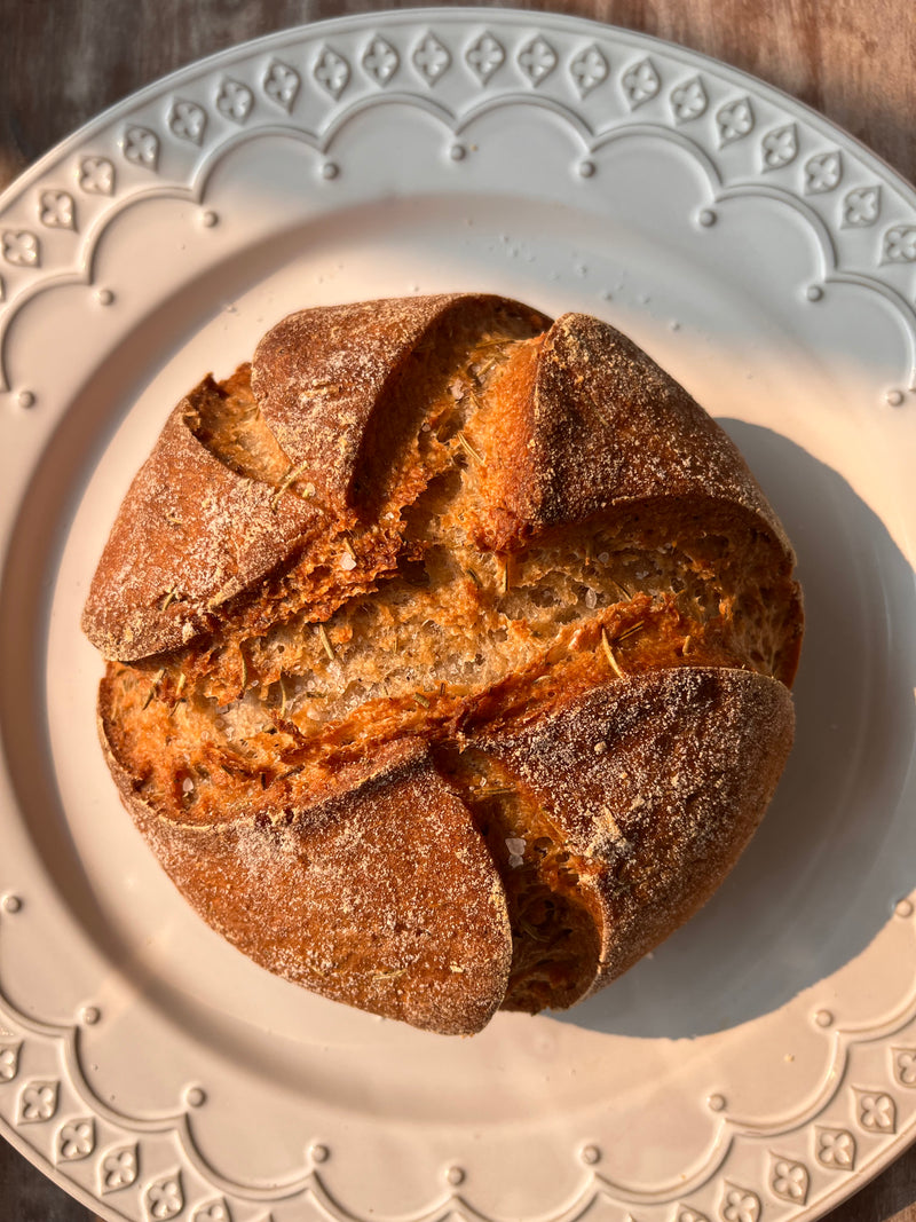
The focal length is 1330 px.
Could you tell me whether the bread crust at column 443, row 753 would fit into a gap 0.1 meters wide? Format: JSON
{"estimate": false}
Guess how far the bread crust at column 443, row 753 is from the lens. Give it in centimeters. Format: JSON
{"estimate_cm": 30.2}
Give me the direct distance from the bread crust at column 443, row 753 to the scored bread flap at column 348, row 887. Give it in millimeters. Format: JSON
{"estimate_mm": 39}
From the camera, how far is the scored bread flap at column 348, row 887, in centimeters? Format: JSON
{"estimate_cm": 30.7}
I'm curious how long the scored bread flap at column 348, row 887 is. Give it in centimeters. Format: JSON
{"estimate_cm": 10.3}
